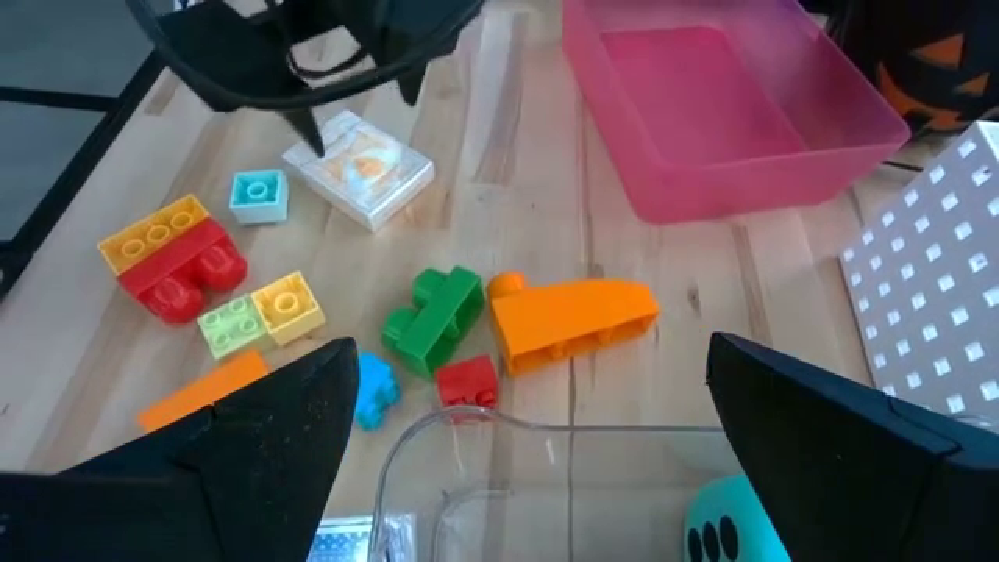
[request] If the orange wedge-shaped plastic block at pixel column 559, row 320 is nudged a bit to the left in the camera view, does the horizontal gap between it and the small red plastic block at pixel column 195, row 264 shrink?
[reply] Yes
[request] For an observer opposite the camera and looking at it, does the green plastic block at pixel column 425, row 330 appear to the left of the small red plastic block at pixel column 195, row 264?
[reply] Yes
[request] Which side of the photo is the pink plastic tray at pixel column 746, row 124 not on, right or left?
[reply] Left
[request] Would you agree or disagree that, from the camera's view, the green plastic block at pixel column 425, row 330 is not on the gripper's left?
[reply] Disagree
